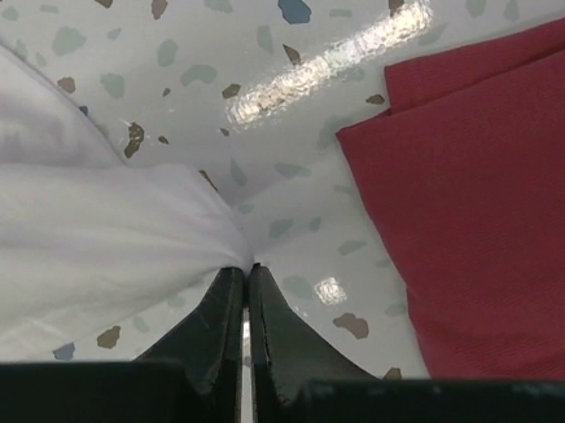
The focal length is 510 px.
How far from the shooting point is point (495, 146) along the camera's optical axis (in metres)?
0.225

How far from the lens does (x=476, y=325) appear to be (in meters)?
0.236

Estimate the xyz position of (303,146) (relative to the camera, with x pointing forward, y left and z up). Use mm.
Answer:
(264, -11, 33)

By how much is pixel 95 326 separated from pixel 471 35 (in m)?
0.252

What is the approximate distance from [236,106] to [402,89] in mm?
83

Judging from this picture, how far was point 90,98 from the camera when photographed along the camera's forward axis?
0.275 metres

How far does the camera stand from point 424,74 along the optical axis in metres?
0.236

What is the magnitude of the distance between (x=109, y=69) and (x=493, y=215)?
0.675ft

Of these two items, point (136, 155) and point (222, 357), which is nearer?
point (222, 357)

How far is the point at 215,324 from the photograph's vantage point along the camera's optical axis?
0.096 m

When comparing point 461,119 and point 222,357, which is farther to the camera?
point 461,119

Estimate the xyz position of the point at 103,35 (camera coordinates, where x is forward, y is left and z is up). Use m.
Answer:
(0.268, 0.097, 0.095)

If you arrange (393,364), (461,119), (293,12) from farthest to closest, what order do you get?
(393,364)
(293,12)
(461,119)

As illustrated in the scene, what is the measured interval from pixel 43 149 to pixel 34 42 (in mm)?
59

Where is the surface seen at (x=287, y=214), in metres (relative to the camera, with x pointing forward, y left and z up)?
(0.270, -0.002, -0.001)

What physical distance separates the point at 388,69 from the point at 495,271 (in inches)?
4.15

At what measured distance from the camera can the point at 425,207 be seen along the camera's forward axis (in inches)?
9.26

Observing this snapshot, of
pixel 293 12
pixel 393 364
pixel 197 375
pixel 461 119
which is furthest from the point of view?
pixel 393 364

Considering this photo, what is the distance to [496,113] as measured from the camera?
0.224 metres

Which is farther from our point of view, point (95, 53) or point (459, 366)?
point (95, 53)

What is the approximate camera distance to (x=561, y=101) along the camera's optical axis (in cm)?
21.7

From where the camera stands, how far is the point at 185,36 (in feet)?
0.862

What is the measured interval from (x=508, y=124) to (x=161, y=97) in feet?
0.556
